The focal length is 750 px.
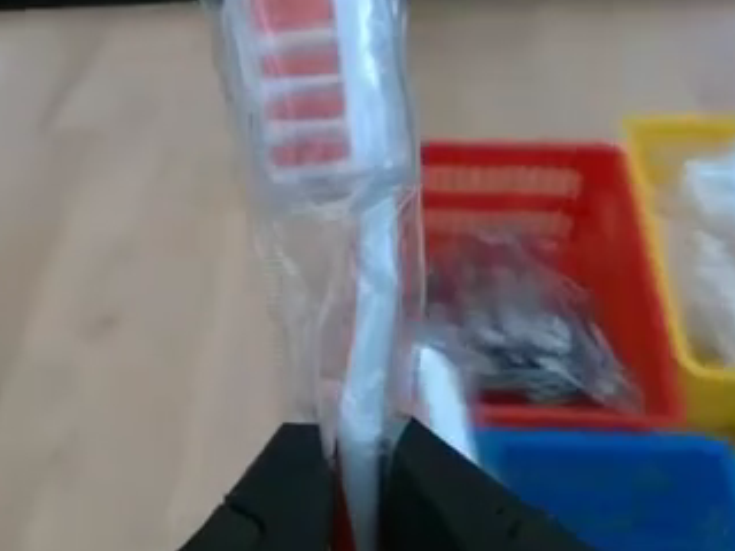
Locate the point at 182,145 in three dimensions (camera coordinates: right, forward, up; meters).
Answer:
(-0.120, 0.472, 0.083)

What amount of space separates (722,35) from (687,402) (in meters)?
0.34

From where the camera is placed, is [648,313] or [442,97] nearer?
[648,313]

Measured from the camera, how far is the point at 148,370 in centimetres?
35.6

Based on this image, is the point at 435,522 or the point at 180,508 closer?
the point at 435,522

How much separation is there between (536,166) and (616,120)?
12.9 cm

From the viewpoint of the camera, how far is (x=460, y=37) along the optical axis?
1.785ft

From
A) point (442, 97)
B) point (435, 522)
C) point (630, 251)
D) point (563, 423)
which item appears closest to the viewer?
point (435, 522)

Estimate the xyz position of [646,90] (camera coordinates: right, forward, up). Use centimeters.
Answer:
(17.4, 49.6, 11.6)

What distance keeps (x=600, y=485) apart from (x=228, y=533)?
238 millimetres

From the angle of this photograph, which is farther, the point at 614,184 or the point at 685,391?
the point at 614,184

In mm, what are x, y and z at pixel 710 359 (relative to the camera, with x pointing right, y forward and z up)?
(133, 304, -33)

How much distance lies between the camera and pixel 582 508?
28.8 cm

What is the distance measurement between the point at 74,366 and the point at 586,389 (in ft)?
0.79

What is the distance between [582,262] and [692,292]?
0.07 m

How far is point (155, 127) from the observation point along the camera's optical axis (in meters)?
0.49

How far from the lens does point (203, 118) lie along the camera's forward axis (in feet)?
1.61

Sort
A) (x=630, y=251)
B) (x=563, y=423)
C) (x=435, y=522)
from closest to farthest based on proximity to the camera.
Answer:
(x=435, y=522), (x=563, y=423), (x=630, y=251)

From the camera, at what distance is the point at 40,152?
0.47 meters

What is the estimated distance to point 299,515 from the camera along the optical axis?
0.236ft

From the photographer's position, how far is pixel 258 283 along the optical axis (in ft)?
1.29

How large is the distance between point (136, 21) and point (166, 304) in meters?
0.30

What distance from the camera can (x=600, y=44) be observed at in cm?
53.2
